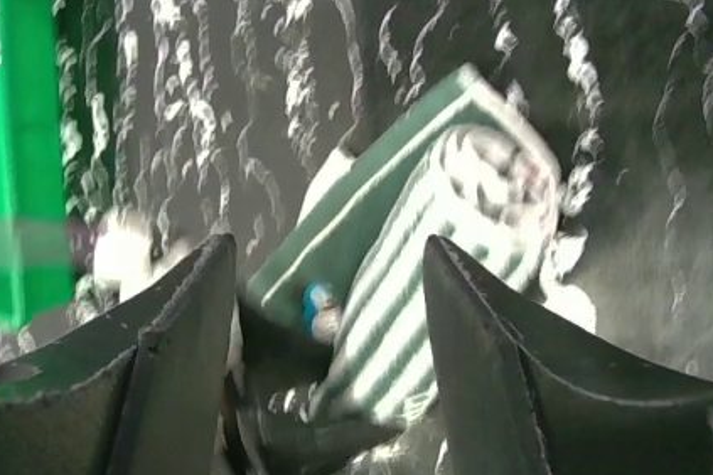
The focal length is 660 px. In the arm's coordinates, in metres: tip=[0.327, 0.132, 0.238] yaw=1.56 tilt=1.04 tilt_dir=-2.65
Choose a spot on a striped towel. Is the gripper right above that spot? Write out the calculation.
Striped towel: pixel (481, 191)
Where the gripper would land: (627, 196)
Gap right in the image ~ -0.061 m
Gap up in the image ~ 0.003 m
Image right, in the arm's axes = (cos(yaw), sin(yaw)) = (cos(1.56), sin(1.56)) = (0.011, 1.000)
Image up, in the arm's axes = (-sin(yaw), cos(yaw)) = (-1.000, 0.011)
Move = gap right * image right + gap up * image up = -0.061 * (0.011, 1.000) + 0.003 * (-1.000, 0.011) = (-0.004, -0.061) m
Target = tip + move = (0.327, 0.132) + (-0.004, -0.061) = (0.323, 0.071) m
Distance to move = sqrt((-0.004)**2 + (-0.061)**2) = 0.061 m
Lined up (within 0.02 m)? 0.061 >= 0.02, so no
